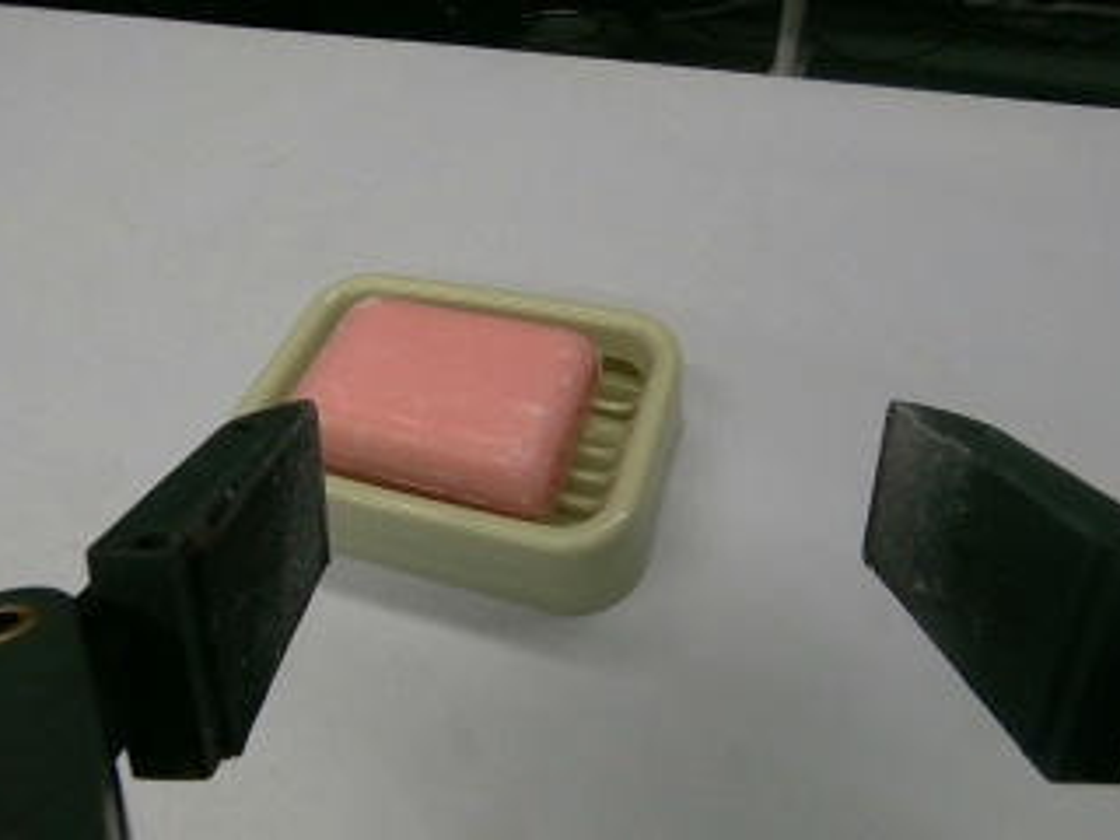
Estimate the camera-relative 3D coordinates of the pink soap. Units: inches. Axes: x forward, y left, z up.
(7.9, 0.9, 0.3)
